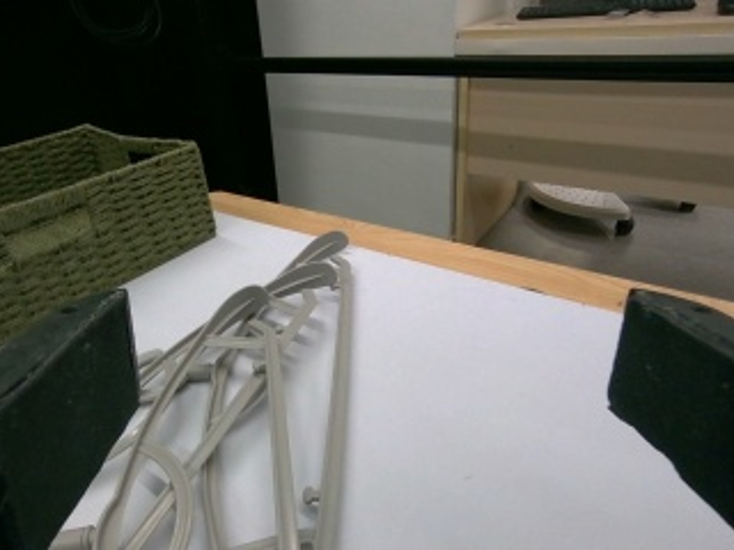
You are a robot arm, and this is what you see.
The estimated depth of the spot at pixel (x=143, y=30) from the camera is 1242 mm.
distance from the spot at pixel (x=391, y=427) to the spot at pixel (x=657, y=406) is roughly 269 mm
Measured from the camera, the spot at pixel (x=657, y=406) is 87 mm away.
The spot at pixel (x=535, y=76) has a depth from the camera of 1045 mm.
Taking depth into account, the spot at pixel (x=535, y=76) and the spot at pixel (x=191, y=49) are 933 mm apart.
